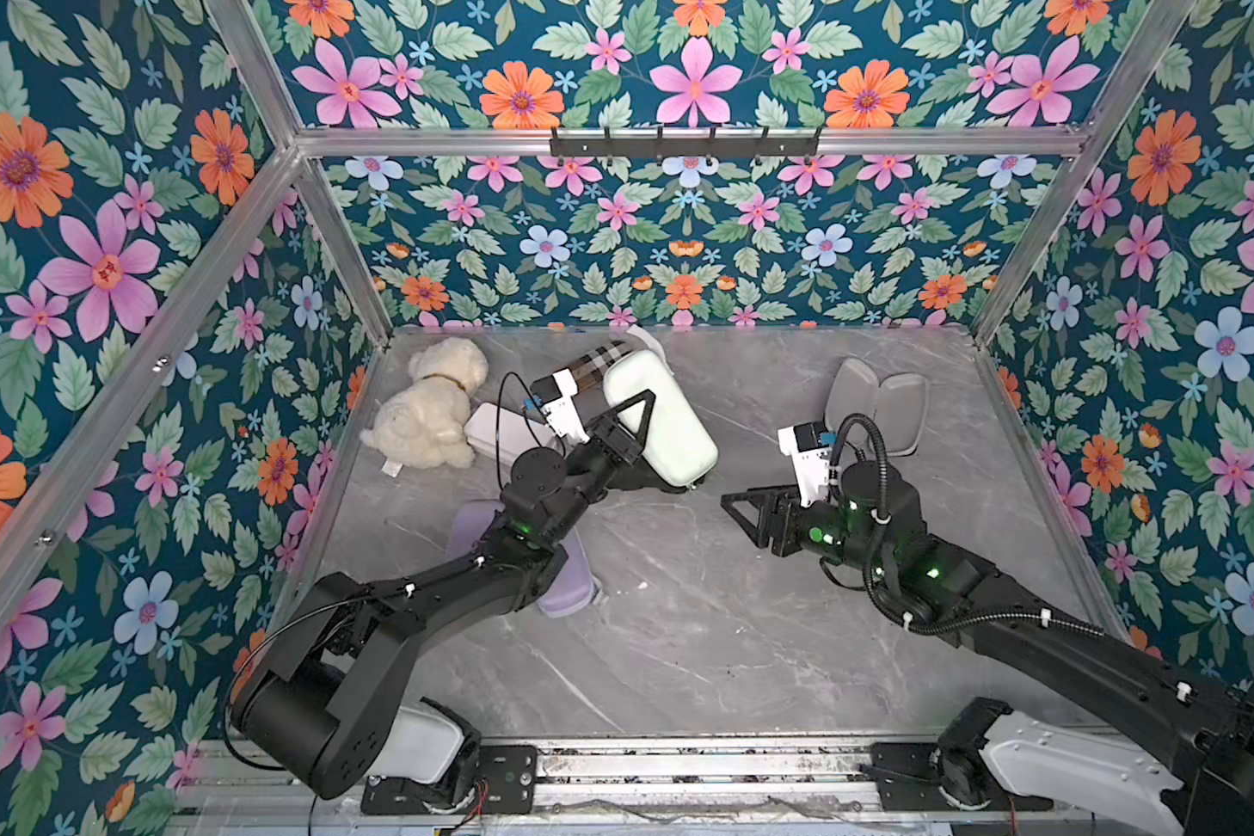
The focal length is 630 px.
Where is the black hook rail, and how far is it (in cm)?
(713, 147), 94.3 cm
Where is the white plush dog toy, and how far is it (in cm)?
(420, 421), 98.1 cm
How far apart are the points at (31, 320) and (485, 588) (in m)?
0.48
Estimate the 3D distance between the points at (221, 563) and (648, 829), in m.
0.64
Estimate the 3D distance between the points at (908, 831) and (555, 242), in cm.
97.5
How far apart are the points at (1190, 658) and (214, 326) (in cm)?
133.3
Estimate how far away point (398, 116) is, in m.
0.93
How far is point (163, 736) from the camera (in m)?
0.73
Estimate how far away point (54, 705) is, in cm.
59.9
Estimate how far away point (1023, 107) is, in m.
0.93
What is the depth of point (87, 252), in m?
0.64
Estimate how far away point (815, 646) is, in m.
0.86
